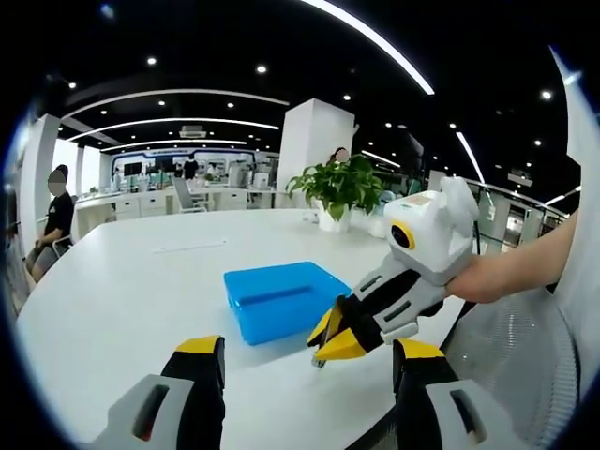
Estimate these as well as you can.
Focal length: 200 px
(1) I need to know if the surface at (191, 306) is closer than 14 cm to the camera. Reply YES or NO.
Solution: NO
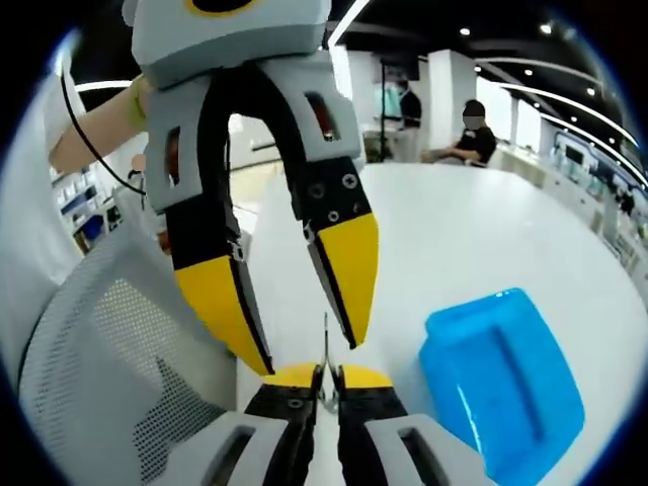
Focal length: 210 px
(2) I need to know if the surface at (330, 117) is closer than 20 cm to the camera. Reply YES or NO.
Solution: YES
